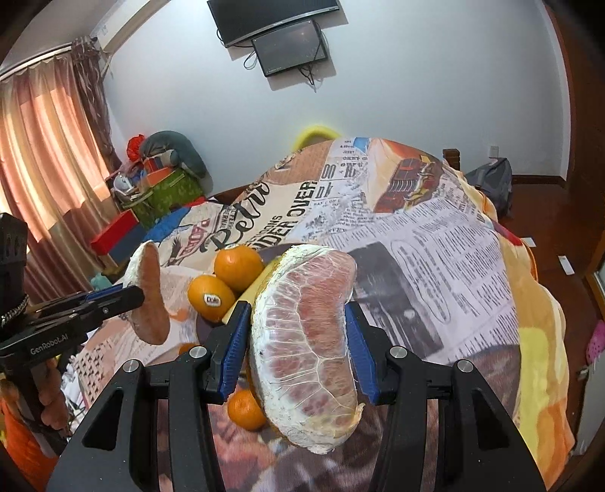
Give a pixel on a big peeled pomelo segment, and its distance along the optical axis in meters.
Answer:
(306, 341), 0.100 meters

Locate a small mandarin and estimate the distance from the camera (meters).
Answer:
[246, 411], 0.156 meters

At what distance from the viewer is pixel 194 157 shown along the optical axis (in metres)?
1.54

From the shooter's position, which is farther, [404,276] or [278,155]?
[278,155]

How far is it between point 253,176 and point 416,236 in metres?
1.55

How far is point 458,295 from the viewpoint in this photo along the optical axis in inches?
8.53

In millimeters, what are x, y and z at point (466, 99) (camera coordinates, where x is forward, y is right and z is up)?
(934, 1075, 952)

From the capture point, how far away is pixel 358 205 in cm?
40.6

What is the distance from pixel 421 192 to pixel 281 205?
12.23 inches

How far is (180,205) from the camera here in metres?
1.22

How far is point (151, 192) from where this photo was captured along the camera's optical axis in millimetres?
1371

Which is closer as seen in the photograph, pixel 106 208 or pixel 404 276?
pixel 404 276

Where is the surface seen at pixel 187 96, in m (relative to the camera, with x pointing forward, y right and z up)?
(1.298, -0.790, 1.130)

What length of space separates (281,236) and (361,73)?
1257mm

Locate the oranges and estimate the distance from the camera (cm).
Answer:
[238, 267], 28.1 cm

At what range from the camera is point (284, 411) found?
0.08 m

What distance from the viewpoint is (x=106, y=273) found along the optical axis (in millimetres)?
957

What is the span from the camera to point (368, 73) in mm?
1034

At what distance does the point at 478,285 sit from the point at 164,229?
1.17 metres

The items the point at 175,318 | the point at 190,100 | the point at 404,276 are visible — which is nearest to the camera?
the point at 404,276
